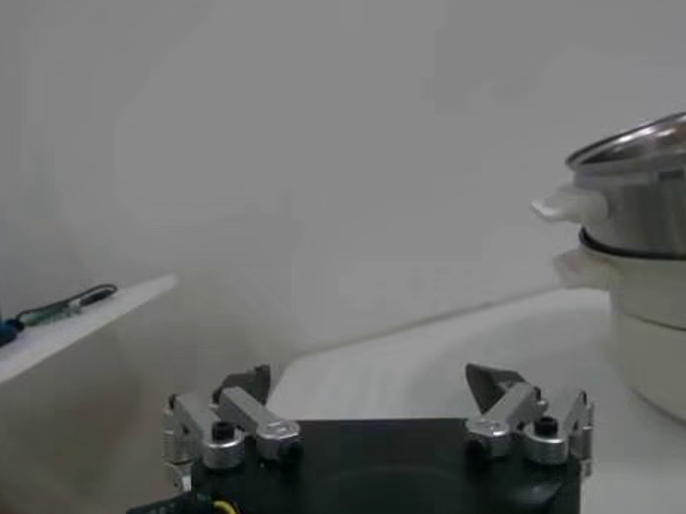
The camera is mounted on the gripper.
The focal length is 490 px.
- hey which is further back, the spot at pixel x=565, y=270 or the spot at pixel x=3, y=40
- the spot at pixel x=3, y=40
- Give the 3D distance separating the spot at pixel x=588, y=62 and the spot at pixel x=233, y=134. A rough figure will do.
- 53 centimeters
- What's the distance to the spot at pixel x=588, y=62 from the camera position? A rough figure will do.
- 67 centimeters
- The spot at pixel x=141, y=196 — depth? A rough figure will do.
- 80 centimeters
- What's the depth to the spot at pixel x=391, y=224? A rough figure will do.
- 76 centimeters
